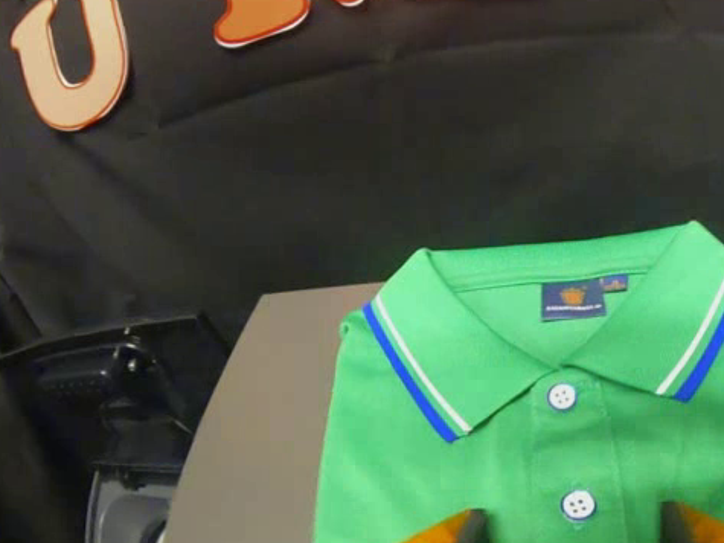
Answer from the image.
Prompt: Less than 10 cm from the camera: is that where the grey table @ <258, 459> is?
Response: nope

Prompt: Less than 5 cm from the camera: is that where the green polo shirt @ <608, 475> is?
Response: nope

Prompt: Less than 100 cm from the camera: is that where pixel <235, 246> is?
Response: yep

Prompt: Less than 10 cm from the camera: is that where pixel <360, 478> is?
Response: nope

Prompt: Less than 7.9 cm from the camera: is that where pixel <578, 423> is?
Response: nope

